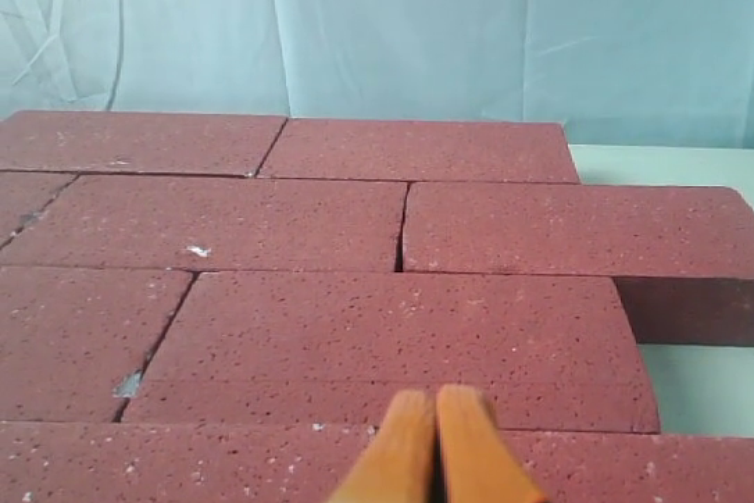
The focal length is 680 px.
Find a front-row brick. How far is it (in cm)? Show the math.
Position in the image: (264, 348)
Opposite edges: (161, 345), (639, 355)
Apparent size = sqrt((639 - 161)^2 + (355 - 345)^2) = 478 px
Real size ≈ 23.6 cm
Depth = focal length * real size / apparent size = 680 * 23.6 / 478 = 33.6 cm
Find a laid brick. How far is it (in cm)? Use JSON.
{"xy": [701, 273], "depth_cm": 40.1}
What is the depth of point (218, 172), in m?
0.505
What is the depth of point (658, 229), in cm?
44.2
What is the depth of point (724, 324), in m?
0.415
